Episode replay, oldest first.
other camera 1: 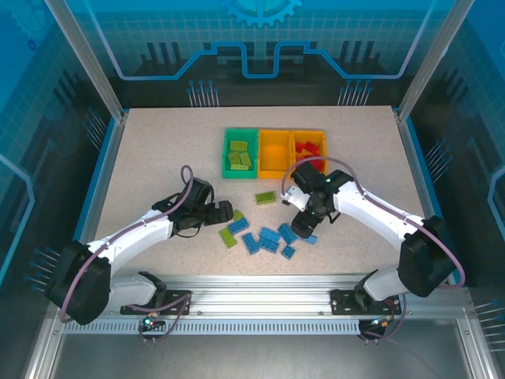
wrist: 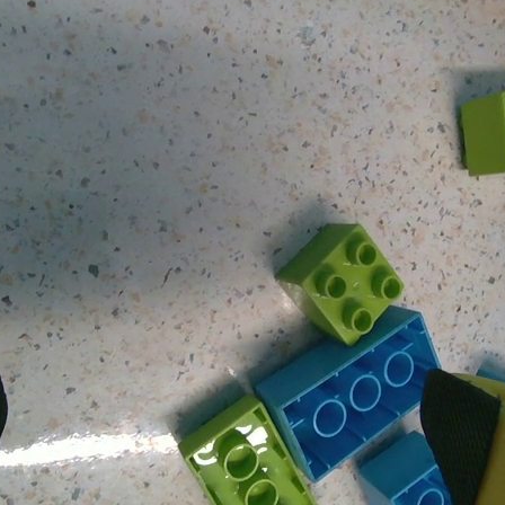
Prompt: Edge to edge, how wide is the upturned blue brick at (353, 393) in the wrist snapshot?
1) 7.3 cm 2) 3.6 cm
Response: 2) 3.6 cm

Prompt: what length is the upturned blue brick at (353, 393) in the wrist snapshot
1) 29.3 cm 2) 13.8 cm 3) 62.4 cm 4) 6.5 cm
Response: 4) 6.5 cm

